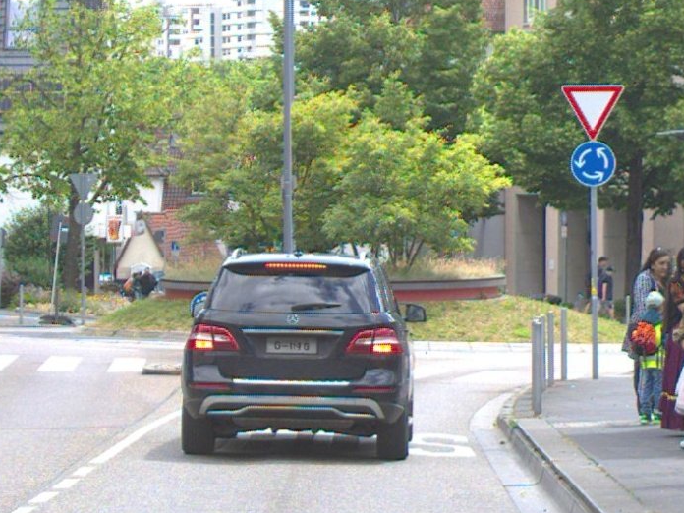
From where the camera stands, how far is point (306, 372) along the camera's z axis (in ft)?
90.2

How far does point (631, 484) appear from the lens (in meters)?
23.2

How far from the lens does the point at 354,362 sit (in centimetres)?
2744

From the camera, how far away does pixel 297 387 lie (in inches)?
1079

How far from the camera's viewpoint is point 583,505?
76.1 feet

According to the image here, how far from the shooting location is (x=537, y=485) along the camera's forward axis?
2615cm

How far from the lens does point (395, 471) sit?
27716 mm
